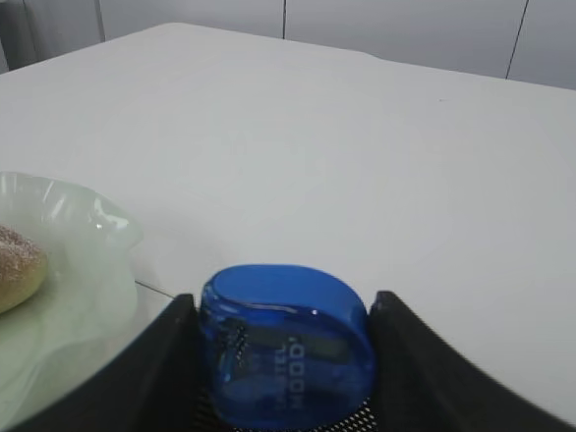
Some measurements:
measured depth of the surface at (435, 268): 0.35 m
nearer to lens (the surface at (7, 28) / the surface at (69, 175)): The surface at (69, 175)
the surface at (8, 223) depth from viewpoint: 0.34 m
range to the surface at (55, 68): 0.71 m
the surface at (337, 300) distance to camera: 0.11 m
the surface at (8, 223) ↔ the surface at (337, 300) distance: 0.31 m
